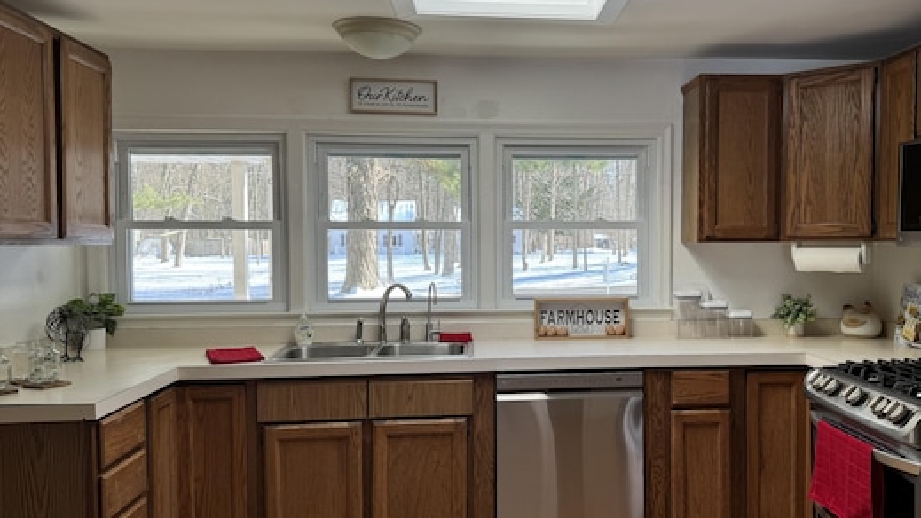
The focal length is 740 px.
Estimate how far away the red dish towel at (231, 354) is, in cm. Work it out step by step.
Edges: (205, 357), (263, 354)
Physical size ≈ 23.4 cm
Apparent size = √((263 − 205)² + (357 − 354)²) = 58 px
Depth = focal length × physical size / apparent size = 740 × 23.4 / 58 = 298.6 cm
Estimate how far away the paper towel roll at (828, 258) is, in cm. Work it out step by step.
Edges: (791, 259), (867, 258)
Physical size ≈ 35.4 cm
Apparent size = √((867 − 791)² + (259 − 258)²) = 76 px
Depth = focal length × physical size / apparent size = 740 × 35.4 / 76 = 344.7 cm
